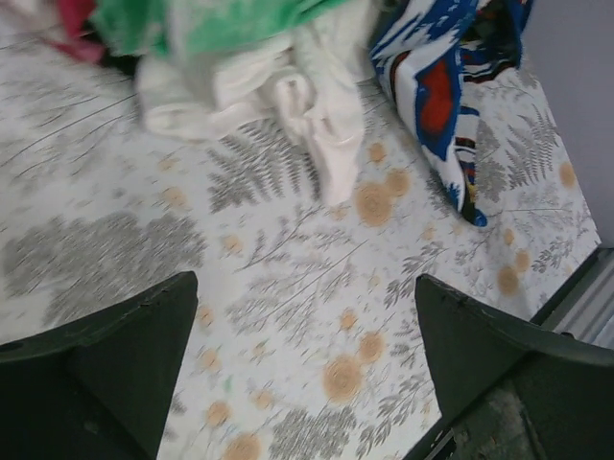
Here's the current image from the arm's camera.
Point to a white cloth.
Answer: (288,96)
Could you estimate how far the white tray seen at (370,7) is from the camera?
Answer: I can't find the white tray in this picture.
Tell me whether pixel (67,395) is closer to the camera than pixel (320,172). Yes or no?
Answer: Yes
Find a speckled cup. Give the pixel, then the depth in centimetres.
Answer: This image doesn't seem to have a speckled cup in it.
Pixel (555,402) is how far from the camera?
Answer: I'd say 6.3 cm.
